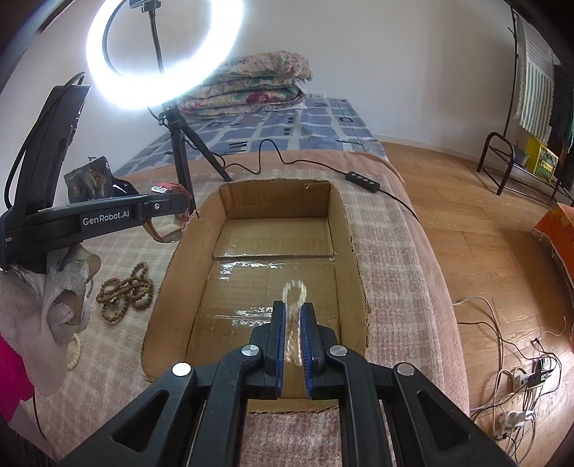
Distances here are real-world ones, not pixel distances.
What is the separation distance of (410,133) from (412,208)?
1437 millimetres

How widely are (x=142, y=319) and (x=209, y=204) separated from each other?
17.9 centimetres

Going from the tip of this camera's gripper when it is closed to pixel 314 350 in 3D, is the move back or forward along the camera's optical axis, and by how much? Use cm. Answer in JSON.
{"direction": "back", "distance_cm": 5.4}

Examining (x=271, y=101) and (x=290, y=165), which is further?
(x=271, y=101)

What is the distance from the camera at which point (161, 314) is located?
172 millimetres

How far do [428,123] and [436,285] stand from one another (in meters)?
1.64

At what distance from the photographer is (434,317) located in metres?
0.21

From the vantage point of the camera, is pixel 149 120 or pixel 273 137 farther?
pixel 149 120

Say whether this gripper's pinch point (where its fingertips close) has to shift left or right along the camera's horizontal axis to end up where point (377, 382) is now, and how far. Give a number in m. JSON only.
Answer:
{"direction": "right", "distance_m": 0.029}

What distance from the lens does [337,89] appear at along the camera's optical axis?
1.19 metres

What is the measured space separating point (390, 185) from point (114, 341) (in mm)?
534

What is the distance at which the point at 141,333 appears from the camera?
0.21m

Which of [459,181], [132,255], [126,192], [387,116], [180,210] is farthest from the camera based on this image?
[387,116]

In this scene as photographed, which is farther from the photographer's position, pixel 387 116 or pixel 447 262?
pixel 387 116

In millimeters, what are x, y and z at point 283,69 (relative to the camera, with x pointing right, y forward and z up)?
(-22, 747, 809)

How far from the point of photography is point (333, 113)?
0.89 metres

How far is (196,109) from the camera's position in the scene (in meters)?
0.92

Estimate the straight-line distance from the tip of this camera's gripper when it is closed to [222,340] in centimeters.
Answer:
11.7

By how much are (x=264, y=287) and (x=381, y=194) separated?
27.1 centimetres

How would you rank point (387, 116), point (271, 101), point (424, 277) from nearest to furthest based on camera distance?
point (424, 277)
point (271, 101)
point (387, 116)

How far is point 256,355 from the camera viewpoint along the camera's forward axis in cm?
7.3

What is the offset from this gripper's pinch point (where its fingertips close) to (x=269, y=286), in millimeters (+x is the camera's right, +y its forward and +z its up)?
(-22, 119, -5)

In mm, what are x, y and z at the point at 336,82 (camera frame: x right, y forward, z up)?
(327, 1156, 1128)

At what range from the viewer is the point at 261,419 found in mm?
156

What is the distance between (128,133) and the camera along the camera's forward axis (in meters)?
0.71

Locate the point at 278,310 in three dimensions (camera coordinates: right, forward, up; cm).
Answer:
(-0.5, 10.8, -3.0)

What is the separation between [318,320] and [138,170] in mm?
751
